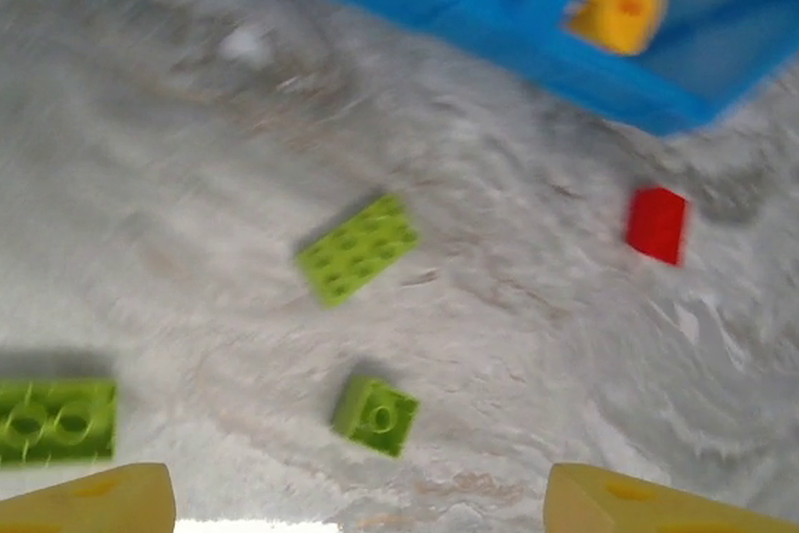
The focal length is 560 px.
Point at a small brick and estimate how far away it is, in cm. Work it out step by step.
Pixel: (376, 414)
Edge pixels: (340, 398), (410, 427)
Size in the image = sqrt((410 - 340)^2 + (427 - 398)^2) = 76 px
True size ≈ 3.7 cm
Depth = focal length * true size / size in the image = 560 * 3.7 / 76 = 27.3 cm
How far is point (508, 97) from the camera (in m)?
0.338
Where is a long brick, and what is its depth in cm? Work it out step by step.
Pixel: (19, 425)
Edge pixels: (16, 379), (20, 463)
Size in the image = sqrt((20 - 16)^2 + (463 - 379)^2) = 84 px
True size ≈ 3.2 cm
Depth = focal length * true size / size in the image = 560 * 3.2 / 84 = 21.3 cm
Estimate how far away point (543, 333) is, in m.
0.346
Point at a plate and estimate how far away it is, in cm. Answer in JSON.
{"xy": [357, 248], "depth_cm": 28.0}
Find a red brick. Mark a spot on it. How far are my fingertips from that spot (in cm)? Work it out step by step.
Where the fingertips would meet: at (358, 495), depth ≈ 9.3 cm
Red brick: at (657, 222), depth ≈ 36.5 cm
Ahead = object depth - fingertip depth = 36.5 - 9.3 = 27.2 cm
Right of the fingertips ≈ 20.1 cm
Down from the fingertips ≈ -7.6 cm
Straight-line distance = sqrt(ahead^2 + right^2 + down^2) = sqrt(27.2^2 + 20.1^2 + (-7.6)^2) = 34.7 cm
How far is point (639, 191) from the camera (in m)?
0.380
